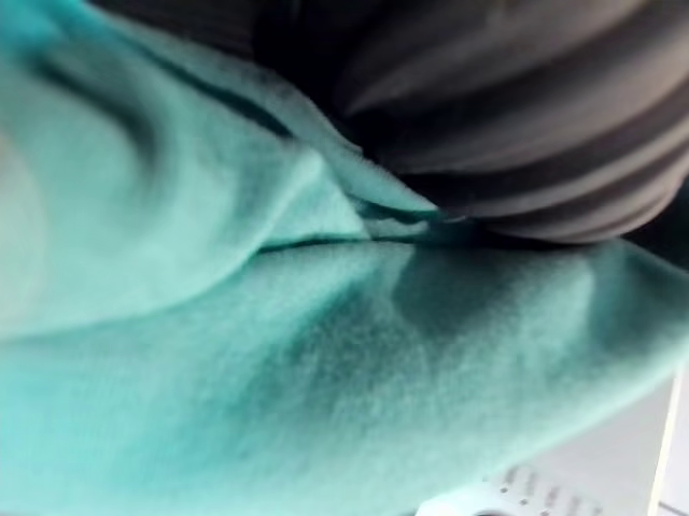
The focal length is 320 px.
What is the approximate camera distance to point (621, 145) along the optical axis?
79 millimetres

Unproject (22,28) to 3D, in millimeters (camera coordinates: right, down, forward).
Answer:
(-47, -34, 45)

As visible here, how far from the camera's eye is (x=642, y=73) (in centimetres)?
6.9

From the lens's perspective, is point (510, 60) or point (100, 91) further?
point (510, 60)

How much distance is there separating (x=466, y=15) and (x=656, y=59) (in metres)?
0.04

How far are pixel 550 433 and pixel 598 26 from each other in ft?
0.27

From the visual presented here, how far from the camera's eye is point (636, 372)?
0.07 metres

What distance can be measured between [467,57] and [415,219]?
0.133ft

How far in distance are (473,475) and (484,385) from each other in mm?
18

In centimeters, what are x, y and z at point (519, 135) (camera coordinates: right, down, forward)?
(4.0, -3.2, 7.8)

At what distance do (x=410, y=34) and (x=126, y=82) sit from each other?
59 millimetres

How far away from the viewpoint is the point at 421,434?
5.7 centimetres

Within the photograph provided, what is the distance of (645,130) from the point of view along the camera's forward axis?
0.08m

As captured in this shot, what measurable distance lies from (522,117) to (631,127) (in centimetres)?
2.8

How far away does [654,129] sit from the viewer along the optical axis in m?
0.08

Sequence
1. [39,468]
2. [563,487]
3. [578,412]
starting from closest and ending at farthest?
1. [39,468]
2. [578,412]
3. [563,487]

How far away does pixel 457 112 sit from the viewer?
0.269 ft

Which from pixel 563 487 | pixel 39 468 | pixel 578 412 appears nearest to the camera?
pixel 39 468

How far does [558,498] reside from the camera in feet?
0.62

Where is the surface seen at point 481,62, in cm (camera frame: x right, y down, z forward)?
(3.0, -4.7, 7.5)

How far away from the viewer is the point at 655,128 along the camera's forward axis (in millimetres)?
77

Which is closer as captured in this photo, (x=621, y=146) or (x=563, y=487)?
(x=621, y=146)

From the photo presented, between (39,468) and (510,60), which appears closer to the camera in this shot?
(39,468)
